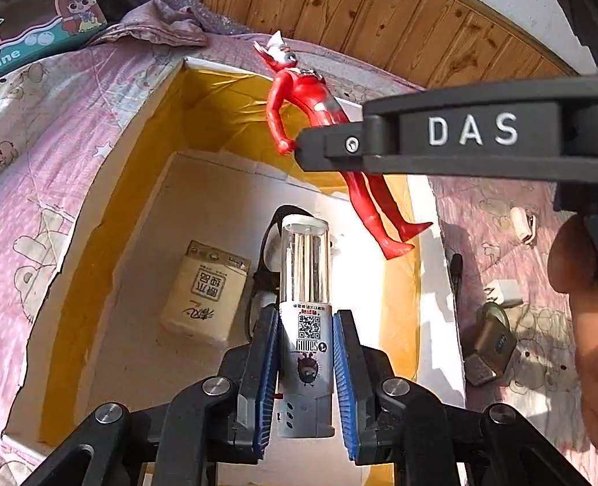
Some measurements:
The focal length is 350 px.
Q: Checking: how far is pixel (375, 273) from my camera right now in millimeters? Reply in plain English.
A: Along the camera's viewing axis, pixel (375, 273) is 351mm out.
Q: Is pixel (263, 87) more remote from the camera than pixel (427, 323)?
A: yes
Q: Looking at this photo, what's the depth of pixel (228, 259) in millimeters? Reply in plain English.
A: The range from the camera to pixel (228, 259) is 286mm.
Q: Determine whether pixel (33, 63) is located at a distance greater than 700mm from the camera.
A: no
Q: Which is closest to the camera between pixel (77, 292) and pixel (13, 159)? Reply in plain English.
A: For pixel (77, 292) versus pixel (13, 159), closer to the camera is pixel (77, 292).
